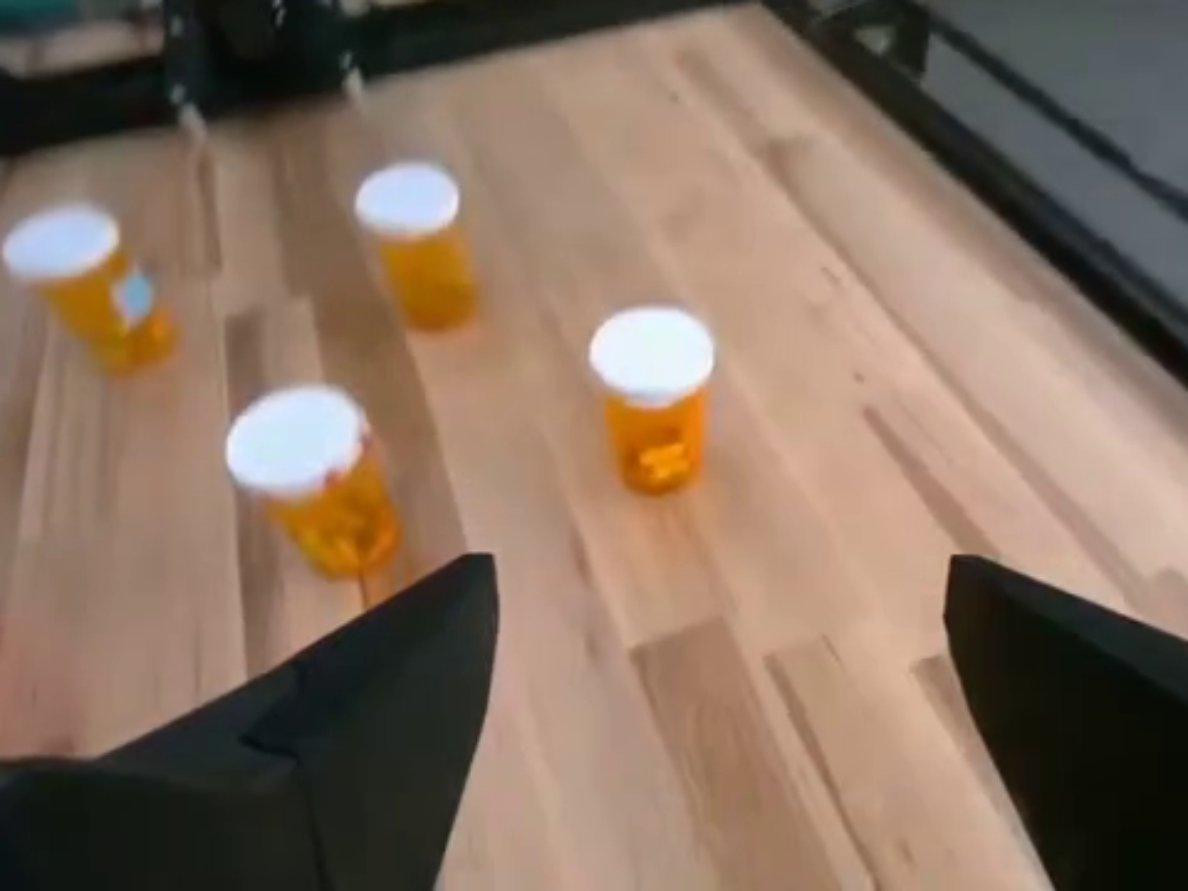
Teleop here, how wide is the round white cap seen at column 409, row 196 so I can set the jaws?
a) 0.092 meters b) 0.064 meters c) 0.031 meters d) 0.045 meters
d
